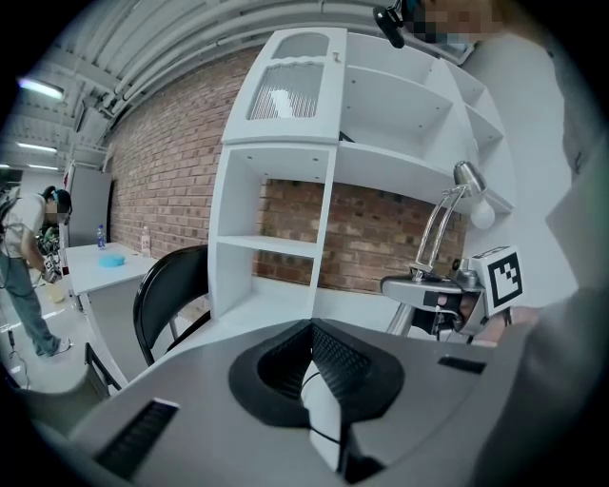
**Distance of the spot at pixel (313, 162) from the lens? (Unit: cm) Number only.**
34.7

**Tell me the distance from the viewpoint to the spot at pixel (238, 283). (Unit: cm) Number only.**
46.5

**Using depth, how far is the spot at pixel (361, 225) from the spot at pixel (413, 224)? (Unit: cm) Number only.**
25.0

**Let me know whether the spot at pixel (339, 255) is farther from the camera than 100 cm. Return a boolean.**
False

